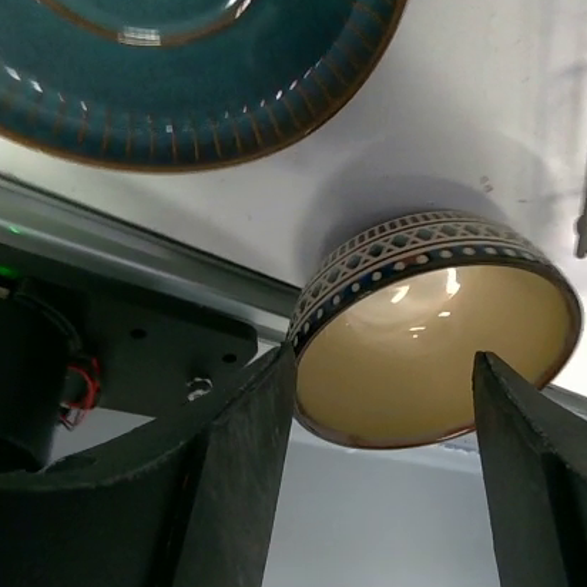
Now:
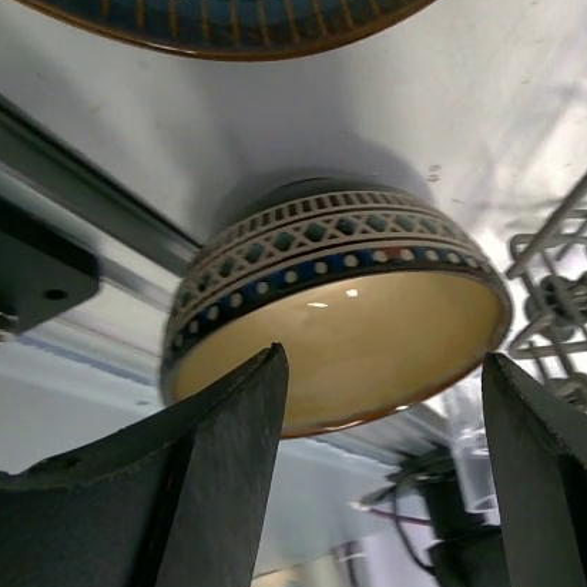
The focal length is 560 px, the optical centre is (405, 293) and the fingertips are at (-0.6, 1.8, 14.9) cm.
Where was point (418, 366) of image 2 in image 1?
[527, 355]
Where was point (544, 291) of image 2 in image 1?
out of view
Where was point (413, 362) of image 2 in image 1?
[520, 352]
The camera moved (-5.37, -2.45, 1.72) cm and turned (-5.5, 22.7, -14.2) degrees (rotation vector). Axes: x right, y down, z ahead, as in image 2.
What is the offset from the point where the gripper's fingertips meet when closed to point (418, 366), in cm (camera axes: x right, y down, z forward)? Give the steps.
Same point in image 1: (527, 355)
Lens distortion: small
Corrected for the turn = (527, 355) rotated by (5.5, -22.7, 14.2) degrees = (292, 301)
Disparity in x = 292 - 418 = -126 px
Pixels from centre = 292 - 405 = -113 px
Depth = (focal length × move right - pixels from centre × move ahead) / disparity = (560 × (-5.37) - (-113) × 1.72) / (-126) = (-3007.2 - (-194.36)) / (-126) = -2812.84 / (-126) = 22.3 cm
Right of the camera = (x - centre x) × depth / focal length = (418 - 405) × 22.3 / 560 = 0.5 cm
Down from the camera = (y - centre y) × depth / focal length = (366 - 293) × 22.3 / 560 = 2.9 cm
Offset = (right, down, depth) - fingertips = (0.5, 2.9, 22.3) - (-0.6, 1.8, 14.9) = (1.1, 1.1, 7.4) cm
Is that point where the fingertips would close? no
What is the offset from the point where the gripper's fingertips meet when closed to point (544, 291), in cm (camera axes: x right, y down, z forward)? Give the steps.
Same point in image 1: out of view, so can't triangulate
Estimated depth ≈ 26.3 cm
Right of the camera = (x - centre x) × depth / focal length = (544 - 405) × 26.3 / 560 = 6.5 cm
Down from the camera = (y - centre y) × depth / focal length = (291 - 293) × 26.3 / 560 = -0.1 cm
Offset = (right, down, depth) - fingertips = (6.5, -0.1, 26.3) - (-0.6, 1.8, 14.9) = (7.1, -1.9, 11.4) cm
Is that point where the fingertips would close? no
